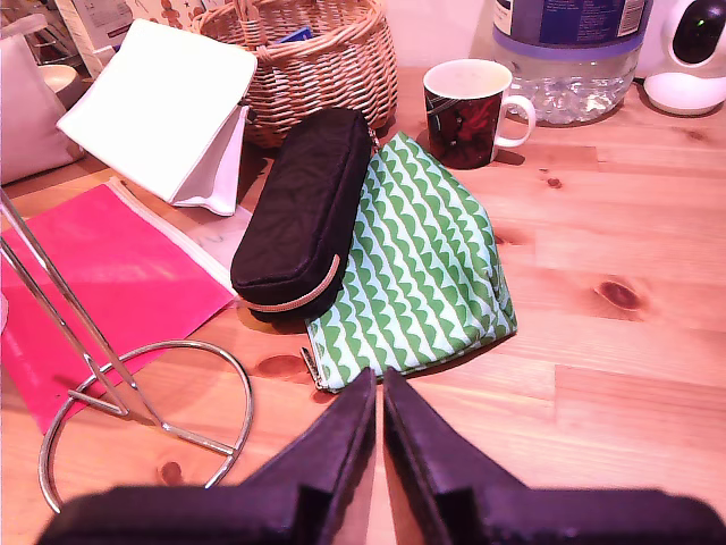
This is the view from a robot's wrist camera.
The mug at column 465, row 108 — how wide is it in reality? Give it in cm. Maybe 9.6 cm.
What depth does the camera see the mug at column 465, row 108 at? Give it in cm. Maybe 46.3 cm.
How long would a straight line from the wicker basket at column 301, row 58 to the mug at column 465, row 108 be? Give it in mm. approx 158 mm
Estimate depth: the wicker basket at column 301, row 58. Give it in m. Its depth is about 0.476 m.
